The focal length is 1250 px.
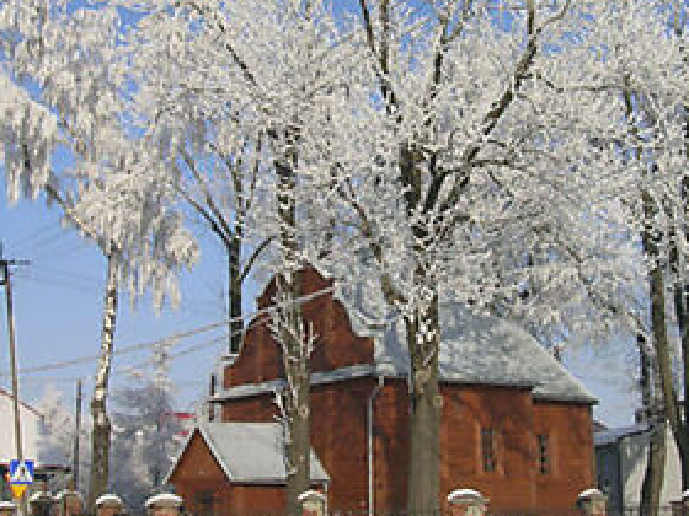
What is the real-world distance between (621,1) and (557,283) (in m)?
7.88

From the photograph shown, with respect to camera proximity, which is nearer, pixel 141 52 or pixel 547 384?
pixel 141 52

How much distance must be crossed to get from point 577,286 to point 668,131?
6960mm

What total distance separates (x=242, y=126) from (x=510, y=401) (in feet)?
39.7

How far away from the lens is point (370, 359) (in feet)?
107

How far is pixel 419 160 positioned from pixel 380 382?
27.2 feet

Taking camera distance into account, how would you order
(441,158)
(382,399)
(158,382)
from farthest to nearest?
(158,382) → (382,399) → (441,158)

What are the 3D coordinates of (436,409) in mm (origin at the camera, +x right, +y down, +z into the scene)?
(1909, 3109, 25926)

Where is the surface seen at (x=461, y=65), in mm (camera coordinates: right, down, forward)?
(2351, -3881, 24859)

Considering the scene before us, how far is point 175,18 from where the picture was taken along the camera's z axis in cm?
2688

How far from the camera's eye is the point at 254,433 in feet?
110

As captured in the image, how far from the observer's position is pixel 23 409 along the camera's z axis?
61.2m

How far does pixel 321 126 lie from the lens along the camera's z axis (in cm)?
2554

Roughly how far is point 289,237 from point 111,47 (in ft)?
34.1

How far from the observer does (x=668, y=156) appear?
96.2ft

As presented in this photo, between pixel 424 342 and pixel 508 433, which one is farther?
pixel 508 433

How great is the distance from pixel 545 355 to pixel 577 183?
12916 millimetres

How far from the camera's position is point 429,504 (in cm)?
2548

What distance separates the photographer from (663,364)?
32033mm

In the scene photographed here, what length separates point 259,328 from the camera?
36.0 metres

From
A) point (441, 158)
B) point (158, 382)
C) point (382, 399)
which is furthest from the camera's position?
point (158, 382)

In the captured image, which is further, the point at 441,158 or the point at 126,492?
the point at 126,492

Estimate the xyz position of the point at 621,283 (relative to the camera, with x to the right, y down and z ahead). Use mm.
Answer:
(7170, 665, 32247)
